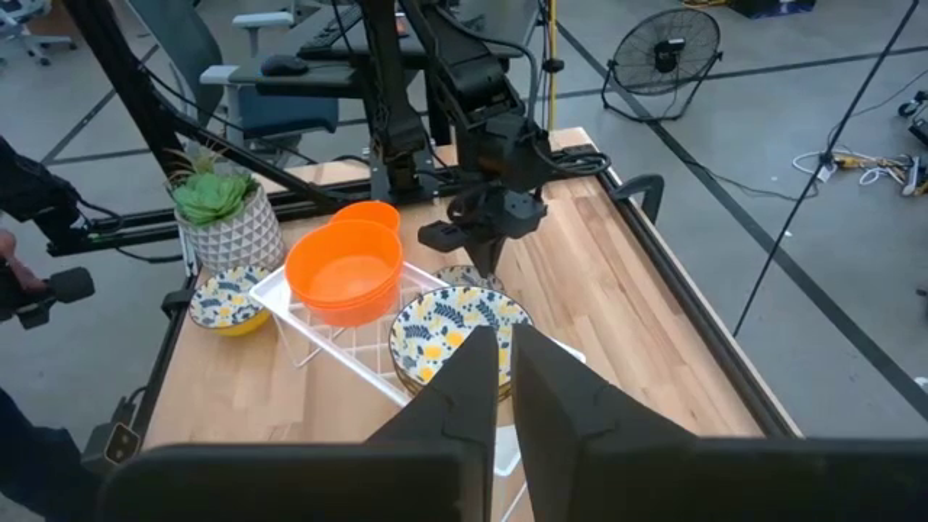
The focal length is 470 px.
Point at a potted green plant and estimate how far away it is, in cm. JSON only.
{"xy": [224, 210], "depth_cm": 67.3}
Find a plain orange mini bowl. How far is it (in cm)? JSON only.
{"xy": [342, 268], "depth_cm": 52.4}
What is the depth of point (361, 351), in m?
0.490
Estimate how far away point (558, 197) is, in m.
0.862
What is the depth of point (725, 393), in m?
0.562
